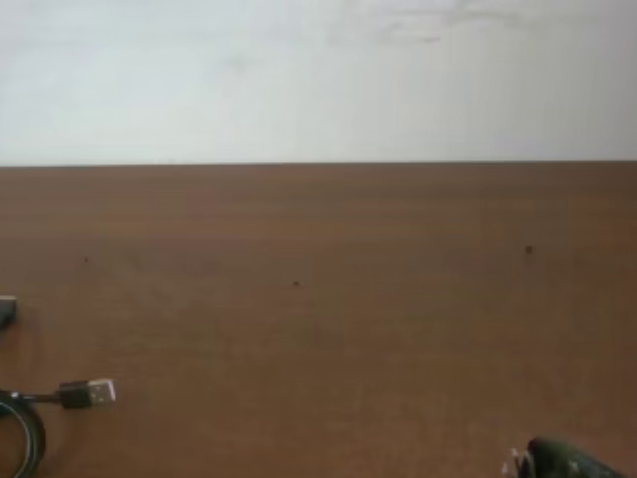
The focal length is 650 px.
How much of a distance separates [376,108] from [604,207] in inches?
8.06

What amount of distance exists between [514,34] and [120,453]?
46.7 centimetres

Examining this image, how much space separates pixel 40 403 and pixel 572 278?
0.348 meters

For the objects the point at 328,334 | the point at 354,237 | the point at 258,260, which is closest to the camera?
the point at 328,334

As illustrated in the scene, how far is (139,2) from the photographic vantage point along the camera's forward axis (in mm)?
558

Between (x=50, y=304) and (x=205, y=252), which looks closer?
(x=50, y=304)

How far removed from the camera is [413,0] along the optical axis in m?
0.563

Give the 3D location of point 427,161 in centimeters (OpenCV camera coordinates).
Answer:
(10.0, -7.3, 63.3)

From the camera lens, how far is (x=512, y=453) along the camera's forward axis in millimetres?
327

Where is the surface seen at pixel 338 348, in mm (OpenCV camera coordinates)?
(10, 65, 391)

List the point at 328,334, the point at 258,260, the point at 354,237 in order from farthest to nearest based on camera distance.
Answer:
the point at 354,237 → the point at 258,260 → the point at 328,334

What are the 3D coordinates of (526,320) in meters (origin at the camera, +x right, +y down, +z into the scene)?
(0.125, 0.049, 0.419)

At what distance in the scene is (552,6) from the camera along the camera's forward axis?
56.7cm

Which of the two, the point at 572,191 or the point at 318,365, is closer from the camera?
the point at 318,365

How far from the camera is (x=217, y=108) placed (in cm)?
60.8

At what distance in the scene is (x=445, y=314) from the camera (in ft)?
1.390

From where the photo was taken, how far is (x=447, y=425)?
341mm

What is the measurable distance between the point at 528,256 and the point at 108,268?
0.998 feet

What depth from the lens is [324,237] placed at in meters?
0.509

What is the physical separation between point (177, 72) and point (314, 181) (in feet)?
0.538

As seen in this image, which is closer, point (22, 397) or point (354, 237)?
point (22, 397)

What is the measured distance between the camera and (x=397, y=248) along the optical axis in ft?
1.614

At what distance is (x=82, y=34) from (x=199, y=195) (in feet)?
0.617
